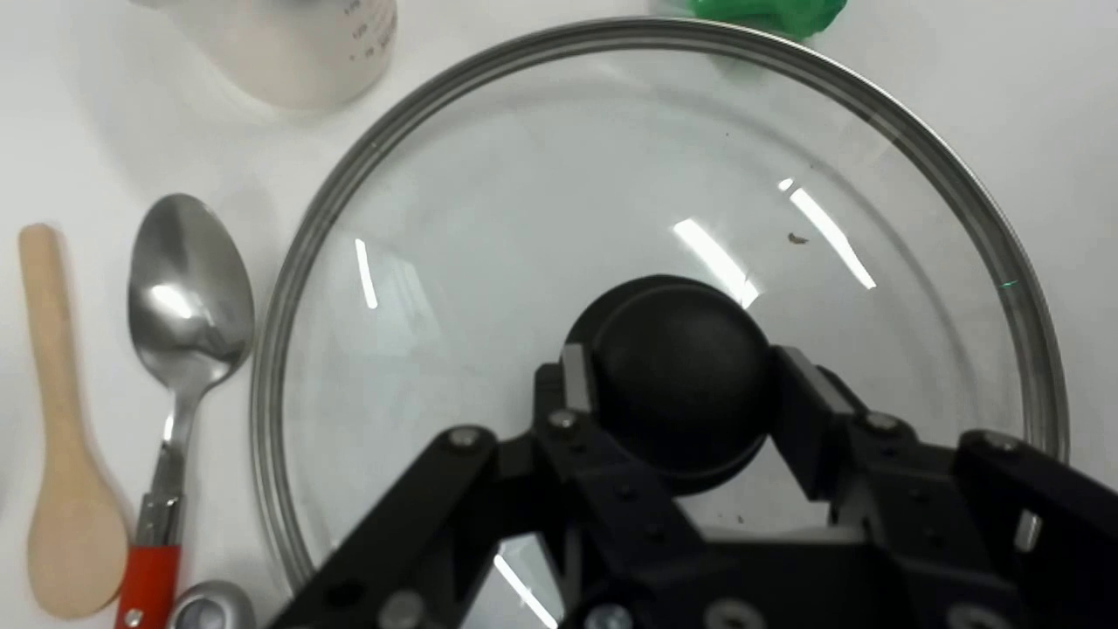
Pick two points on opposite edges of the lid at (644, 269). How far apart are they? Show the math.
Physical span ~ 23.7 cm
Edges: (264, 335), (996, 209)
Span in the image = sqrt((996 - 264)**2 + (335 - 209)**2) = 743 px
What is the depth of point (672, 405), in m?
0.153
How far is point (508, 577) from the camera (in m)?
0.200
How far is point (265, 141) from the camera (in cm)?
24.4
